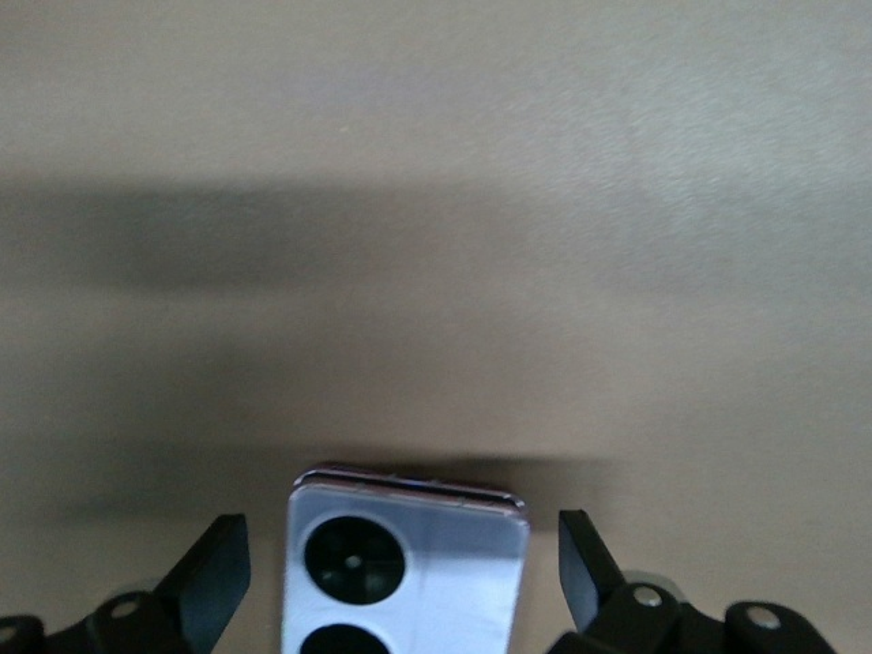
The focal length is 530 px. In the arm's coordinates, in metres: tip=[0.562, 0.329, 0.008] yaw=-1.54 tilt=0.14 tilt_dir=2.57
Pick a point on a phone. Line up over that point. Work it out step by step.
Phone: at (405, 567)
Spot straight below the gripper: (404, 521)
Gap right in the image ≈ 0.001 m
Gap up in the image ≈ -0.012 m
Image right, in the arm's axes = (cos(yaw), sin(yaw)) = (cos(-1.54), sin(-1.54)) = (0.031, -1.000)
Image up, in the arm's axes = (-sin(yaw), cos(yaw)) = (1.000, 0.031)
Move = gap right × image right + gap up × image up = 0.001 × (0.031, -1.000) + (-0.012) × (1.000, 0.031) = (-0.012, -0.001) m
New position = tip + move = (0.562, 0.329) + (-0.012, -0.001) = (0.550, 0.328) m
Length of the move = √((-0.012)² + (-0.001)²) = 0.012 m
Lined up to begin with (within 0.02 m)? 0.012 < 0.02, so yes
